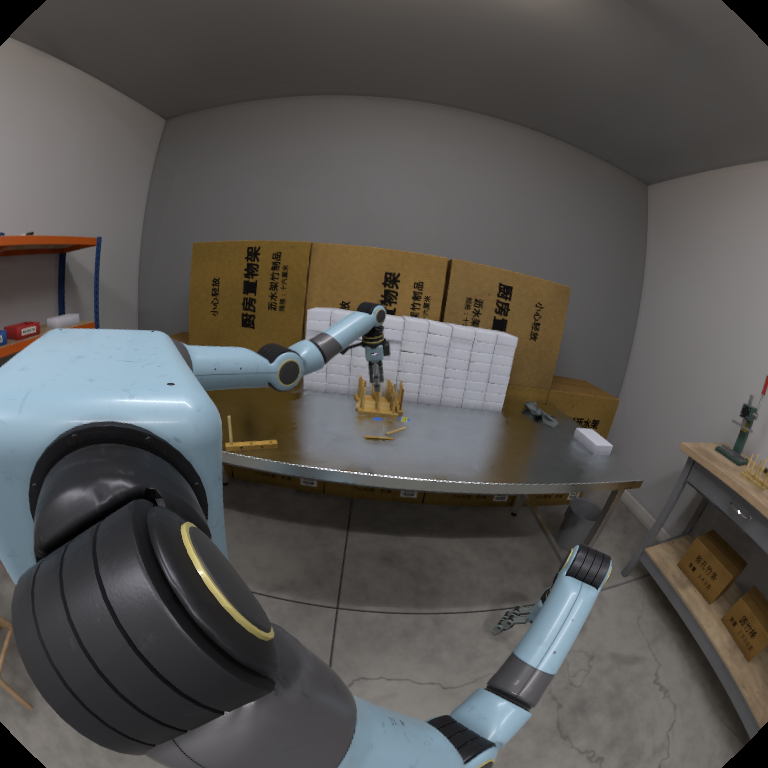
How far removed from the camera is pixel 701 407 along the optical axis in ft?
4.13

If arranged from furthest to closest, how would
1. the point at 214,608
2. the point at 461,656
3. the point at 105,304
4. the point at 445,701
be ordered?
1. the point at 105,304
2. the point at 461,656
3. the point at 445,701
4. the point at 214,608

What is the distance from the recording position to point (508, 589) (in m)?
1.20

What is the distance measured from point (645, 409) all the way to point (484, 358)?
173.1 centimetres

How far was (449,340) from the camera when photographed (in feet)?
4.29

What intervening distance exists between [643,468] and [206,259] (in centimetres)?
328.9

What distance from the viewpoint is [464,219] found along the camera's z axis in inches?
70.70

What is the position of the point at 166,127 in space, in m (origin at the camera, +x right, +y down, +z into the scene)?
(-1.822, -2.148, 1.464)

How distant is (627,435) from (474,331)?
75.44 inches

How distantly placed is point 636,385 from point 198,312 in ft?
10.47

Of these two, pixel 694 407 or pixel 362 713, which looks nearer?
pixel 362 713

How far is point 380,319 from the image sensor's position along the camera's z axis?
83.0 cm

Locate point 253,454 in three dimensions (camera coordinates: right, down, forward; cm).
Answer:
(-37.5, 20.3, 81.6)

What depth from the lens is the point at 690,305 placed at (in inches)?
53.77

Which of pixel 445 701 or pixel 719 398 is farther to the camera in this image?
pixel 719 398

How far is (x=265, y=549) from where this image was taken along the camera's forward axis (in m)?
1.30

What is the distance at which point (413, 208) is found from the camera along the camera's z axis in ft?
5.84

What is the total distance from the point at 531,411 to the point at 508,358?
33.6 cm

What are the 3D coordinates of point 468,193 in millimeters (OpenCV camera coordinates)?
(565, -1275, 1737)

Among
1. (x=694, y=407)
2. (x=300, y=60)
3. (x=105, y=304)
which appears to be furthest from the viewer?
(x=105, y=304)

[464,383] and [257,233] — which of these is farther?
[257,233]

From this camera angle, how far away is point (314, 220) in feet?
5.91

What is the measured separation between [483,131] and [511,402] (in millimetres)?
1879
